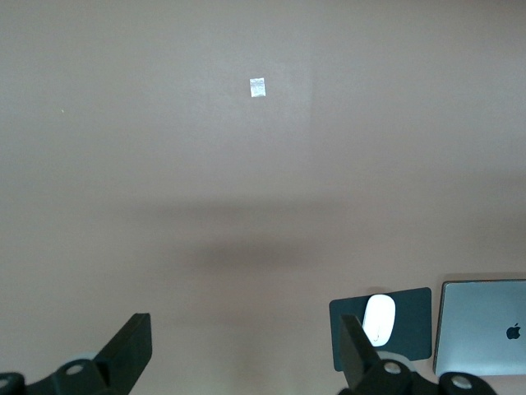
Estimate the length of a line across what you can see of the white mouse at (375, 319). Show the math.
Physical span ≈ 6.1 cm
Edge pixels: (364, 317), (393, 322)
Span in pixels = √((393 - 364)² + (322 - 317)²) = 29 px
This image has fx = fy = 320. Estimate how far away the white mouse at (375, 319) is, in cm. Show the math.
Distance = focal length × physical span / span in pixels = 320 × 6.1 / 29 = 67.3 cm
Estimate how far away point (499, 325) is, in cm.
65.0
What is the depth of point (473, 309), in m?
0.640
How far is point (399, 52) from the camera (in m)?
0.539
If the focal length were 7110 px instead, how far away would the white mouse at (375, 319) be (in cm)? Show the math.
Distance = focal length × physical span / span in pixels = 7110 × 6.1 / 29 = 1495.6 cm
